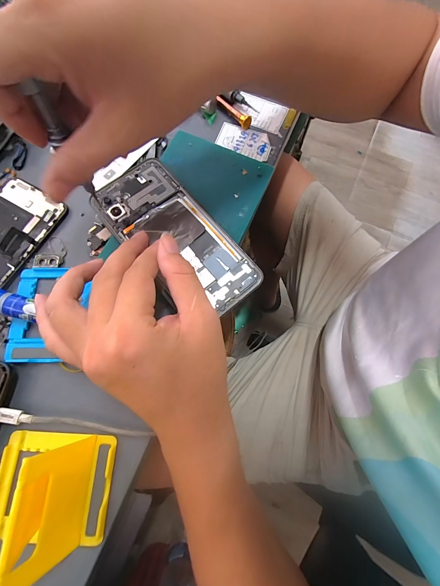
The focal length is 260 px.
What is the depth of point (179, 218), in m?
0.23
